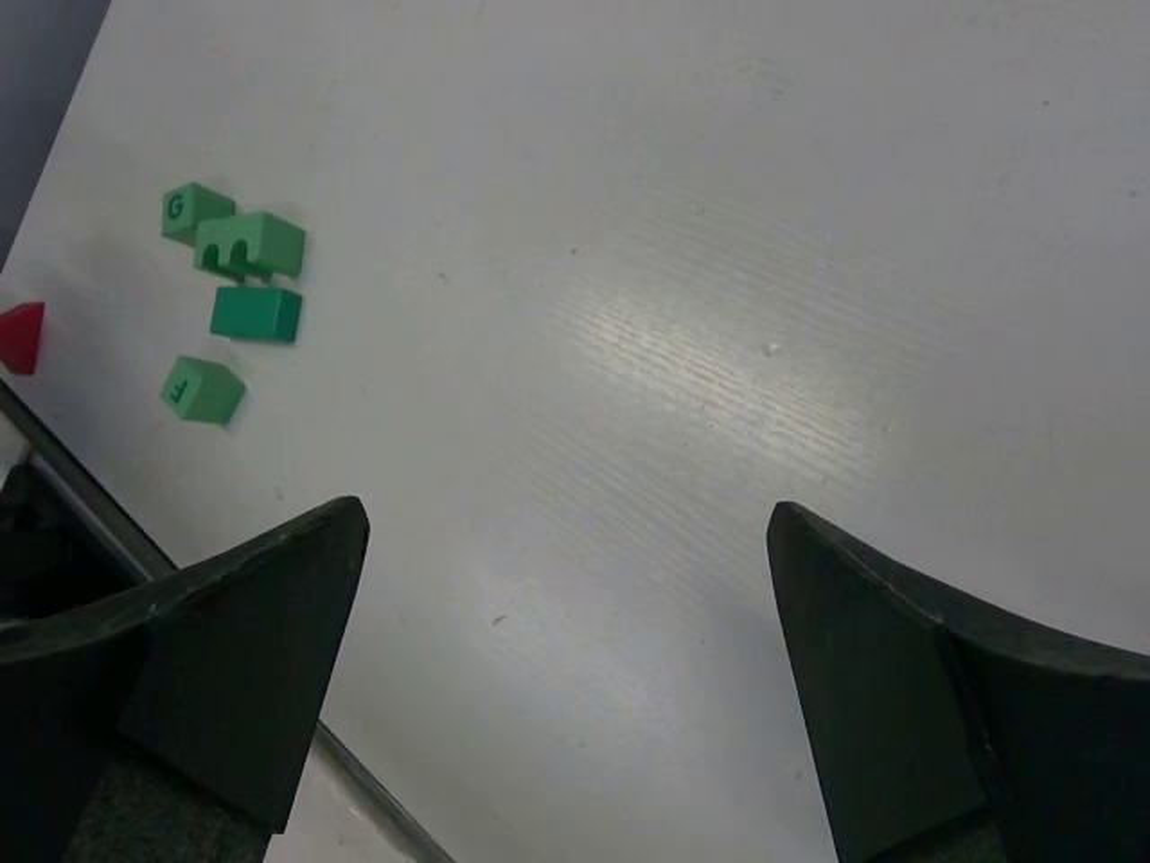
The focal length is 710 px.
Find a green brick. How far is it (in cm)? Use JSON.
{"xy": [202, 391], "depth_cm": 40.9}
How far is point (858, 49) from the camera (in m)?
0.292
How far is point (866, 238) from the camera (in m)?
0.281
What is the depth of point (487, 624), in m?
0.336
